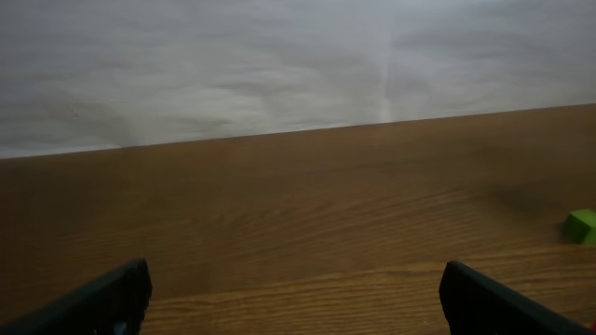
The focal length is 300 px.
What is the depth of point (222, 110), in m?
0.610
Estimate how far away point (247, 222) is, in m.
0.391
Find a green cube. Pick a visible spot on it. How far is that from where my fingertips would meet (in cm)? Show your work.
Where the fingertips would meet: at (292, 279), depth ~ 9.6 cm
Green cube: at (581, 224), depth ~ 32.7 cm
Ahead = object depth - fingertip depth = 32.7 - 9.6 = 23.1 cm
Right of the fingertips ~ 31.6 cm
Down from the fingertips ~ 2.6 cm
Total distance = sqrt(ahead**2 + right**2 + down**2) = sqrt(23.1**2 + 31.6**2 + 2.6**2) = 39.2 cm
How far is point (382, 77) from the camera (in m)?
0.615
